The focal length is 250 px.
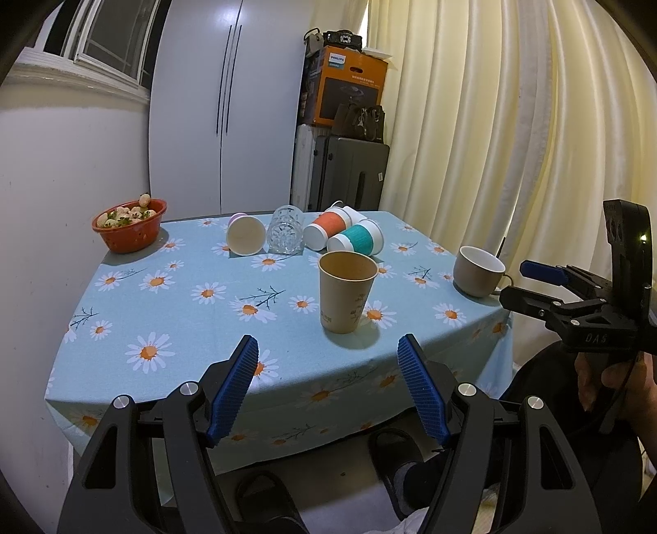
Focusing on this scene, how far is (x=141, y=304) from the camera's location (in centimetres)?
29.8

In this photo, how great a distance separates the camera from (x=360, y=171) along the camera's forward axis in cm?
133.6

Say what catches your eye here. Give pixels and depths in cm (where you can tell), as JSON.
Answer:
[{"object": "orange-sleeved cup", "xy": [329, 227], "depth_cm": 48.8}, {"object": "pink cup", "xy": [245, 235], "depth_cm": 43.9}, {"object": "teal-sleeved cup", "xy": [358, 241], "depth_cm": 44.9}, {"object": "brown paper cup", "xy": [348, 297], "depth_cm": 27.9}, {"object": "clear glass", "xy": [286, 235]}, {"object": "tan mug", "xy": [478, 270], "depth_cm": 38.8}]

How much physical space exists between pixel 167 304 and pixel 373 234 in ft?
1.212

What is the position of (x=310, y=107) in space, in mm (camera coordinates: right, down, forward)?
(-120, -1043, 1331)

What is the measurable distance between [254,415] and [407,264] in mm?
397

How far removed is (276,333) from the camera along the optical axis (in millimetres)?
303

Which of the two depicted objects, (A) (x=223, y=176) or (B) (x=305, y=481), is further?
(A) (x=223, y=176)

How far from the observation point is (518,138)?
25.40 inches

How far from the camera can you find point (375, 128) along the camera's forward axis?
1.262 metres

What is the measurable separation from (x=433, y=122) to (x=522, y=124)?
505 millimetres

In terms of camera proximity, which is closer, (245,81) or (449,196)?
(449,196)

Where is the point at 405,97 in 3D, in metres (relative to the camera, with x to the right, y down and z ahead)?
(0.420, -0.994, 1.121)

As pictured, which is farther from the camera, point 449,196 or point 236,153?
point 236,153

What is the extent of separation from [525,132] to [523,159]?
10.9 cm

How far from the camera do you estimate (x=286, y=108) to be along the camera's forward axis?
55.50 inches

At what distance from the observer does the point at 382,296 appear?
0.400m

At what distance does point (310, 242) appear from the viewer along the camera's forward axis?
49.9 cm
